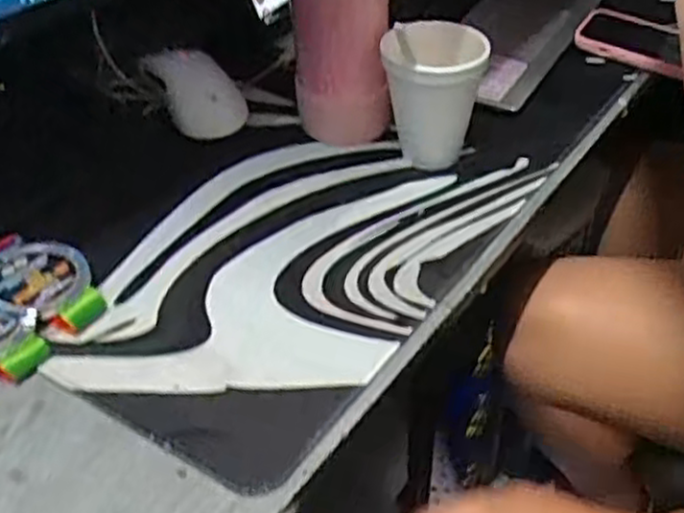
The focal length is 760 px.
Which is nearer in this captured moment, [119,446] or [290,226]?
[119,446]

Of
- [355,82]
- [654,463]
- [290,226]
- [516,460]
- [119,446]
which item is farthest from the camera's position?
[516,460]

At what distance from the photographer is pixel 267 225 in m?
0.547

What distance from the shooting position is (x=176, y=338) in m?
0.471

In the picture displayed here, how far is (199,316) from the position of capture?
1.593ft

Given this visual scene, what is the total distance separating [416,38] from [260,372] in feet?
0.910

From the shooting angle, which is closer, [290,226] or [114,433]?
[114,433]

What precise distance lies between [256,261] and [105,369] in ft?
0.393

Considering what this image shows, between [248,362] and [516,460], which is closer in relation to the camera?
[248,362]

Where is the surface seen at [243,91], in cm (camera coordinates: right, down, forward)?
(-8.6, -14.6, 69.6)

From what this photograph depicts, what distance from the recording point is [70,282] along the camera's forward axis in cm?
49.2

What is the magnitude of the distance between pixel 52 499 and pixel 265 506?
0.107 m

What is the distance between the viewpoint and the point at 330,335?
0.465 metres

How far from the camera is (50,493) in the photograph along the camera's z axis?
395 millimetres

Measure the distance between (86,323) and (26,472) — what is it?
104 mm

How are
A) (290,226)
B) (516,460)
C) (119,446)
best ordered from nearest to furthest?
1. (119,446)
2. (290,226)
3. (516,460)

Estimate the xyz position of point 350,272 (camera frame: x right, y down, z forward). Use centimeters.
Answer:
(0.7, 1.1, 50.7)

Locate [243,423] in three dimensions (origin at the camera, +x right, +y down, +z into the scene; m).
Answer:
(-0.061, 0.106, 0.483)

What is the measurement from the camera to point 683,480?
2.381ft

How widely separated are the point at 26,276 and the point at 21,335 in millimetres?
47

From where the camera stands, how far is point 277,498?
38.5 cm

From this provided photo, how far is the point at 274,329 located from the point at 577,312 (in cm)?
31.8

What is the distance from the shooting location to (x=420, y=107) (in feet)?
1.908
